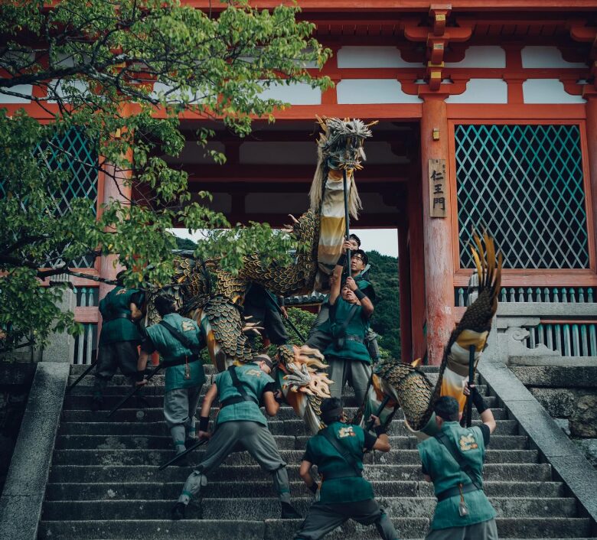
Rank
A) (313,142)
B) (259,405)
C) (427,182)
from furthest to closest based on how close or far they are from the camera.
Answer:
(313,142) → (427,182) → (259,405)

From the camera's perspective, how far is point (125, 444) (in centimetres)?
1014

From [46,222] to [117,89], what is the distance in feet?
4.64

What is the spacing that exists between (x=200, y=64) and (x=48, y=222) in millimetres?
2011

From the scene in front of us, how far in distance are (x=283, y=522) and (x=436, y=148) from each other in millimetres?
6926

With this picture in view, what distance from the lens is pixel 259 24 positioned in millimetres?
9469

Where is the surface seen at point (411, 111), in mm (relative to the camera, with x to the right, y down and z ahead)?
(1581, -2225, 14516)

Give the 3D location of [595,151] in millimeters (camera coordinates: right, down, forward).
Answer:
(4071, -1634, 14227)

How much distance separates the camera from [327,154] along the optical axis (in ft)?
33.5

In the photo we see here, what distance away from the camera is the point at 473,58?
48.4 feet

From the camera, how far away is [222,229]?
9703 millimetres

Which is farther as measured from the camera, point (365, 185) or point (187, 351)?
point (365, 185)

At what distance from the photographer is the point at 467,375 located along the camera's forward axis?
27.2ft

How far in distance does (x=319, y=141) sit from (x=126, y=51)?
2.08 meters

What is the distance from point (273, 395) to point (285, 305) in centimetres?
328

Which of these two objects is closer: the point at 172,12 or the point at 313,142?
the point at 172,12

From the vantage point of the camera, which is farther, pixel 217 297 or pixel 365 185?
pixel 365 185

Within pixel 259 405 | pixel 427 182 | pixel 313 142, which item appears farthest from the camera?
pixel 313 142

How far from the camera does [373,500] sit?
26.6 feet

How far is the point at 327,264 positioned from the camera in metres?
10.5

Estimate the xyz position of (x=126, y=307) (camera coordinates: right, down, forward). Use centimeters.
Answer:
(-183, 40, 1103)

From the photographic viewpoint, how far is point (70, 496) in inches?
367

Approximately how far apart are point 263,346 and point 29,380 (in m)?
2.59
